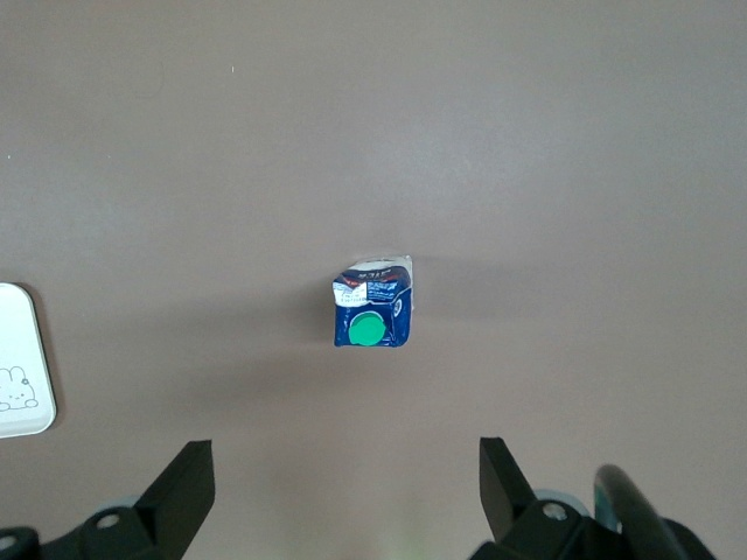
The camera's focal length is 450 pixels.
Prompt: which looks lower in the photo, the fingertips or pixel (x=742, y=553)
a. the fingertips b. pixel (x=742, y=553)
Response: b.

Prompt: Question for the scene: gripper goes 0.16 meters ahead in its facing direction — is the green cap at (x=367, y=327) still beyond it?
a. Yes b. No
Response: a.

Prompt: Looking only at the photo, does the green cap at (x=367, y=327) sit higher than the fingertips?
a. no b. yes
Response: b.

